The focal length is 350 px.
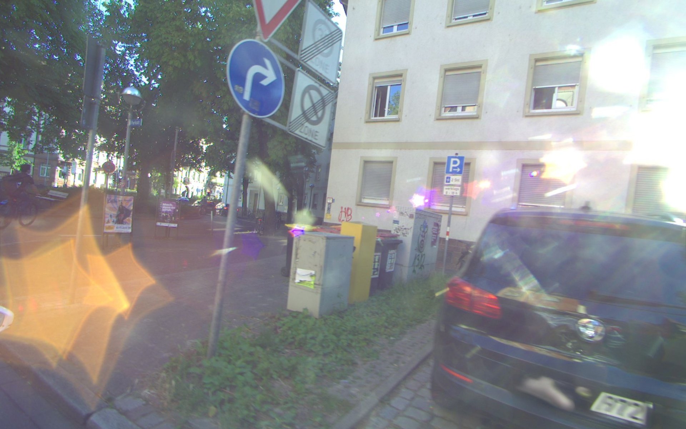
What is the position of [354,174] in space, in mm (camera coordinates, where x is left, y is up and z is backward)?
(-375, 1828, -13498)

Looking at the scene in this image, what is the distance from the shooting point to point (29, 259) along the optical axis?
21.3 ft

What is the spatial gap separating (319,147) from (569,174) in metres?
9.18

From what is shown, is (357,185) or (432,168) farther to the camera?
(357,185)

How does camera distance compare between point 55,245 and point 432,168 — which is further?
point 432,168

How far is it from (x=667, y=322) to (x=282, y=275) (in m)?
6.35

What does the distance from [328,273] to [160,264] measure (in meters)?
4.30

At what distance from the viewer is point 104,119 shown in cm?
1964

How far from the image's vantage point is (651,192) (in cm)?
911

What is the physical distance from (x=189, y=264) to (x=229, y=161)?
4104 centimetres

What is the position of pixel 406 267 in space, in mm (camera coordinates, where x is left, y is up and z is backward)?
(-1312, -893, -7445)

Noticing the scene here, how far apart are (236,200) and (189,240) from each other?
43.2 metres

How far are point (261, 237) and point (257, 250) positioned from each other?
16.7ft

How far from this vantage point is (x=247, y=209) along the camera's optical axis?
5132cm

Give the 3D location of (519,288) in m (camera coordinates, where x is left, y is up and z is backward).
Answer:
(-1.01, -0.36, -2.04)

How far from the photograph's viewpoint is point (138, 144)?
20627 mm

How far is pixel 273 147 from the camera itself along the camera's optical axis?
1335cm

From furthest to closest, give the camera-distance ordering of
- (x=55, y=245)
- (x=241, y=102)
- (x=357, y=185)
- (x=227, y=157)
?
(x=227, y=157), (x=357, y=185), (x=55, y=245), (x=241, y=102)

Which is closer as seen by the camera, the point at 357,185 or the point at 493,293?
the point at 493,293

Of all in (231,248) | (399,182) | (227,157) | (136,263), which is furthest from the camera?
(227,157)

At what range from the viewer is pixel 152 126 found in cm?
2134

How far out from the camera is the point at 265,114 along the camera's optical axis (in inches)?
119

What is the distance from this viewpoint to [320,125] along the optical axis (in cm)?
366
